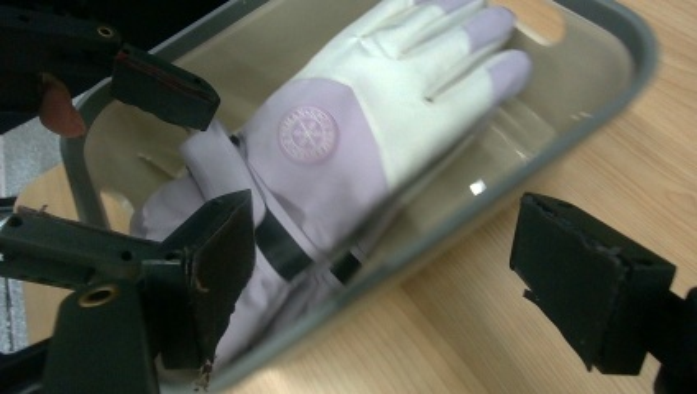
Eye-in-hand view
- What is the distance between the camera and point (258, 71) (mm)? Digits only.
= 255
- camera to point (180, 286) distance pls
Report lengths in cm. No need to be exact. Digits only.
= 6
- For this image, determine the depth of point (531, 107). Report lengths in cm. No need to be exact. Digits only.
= 24
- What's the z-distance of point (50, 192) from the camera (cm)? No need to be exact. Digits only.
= 30
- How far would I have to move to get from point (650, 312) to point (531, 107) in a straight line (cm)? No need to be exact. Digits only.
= 20
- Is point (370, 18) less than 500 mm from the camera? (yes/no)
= yes
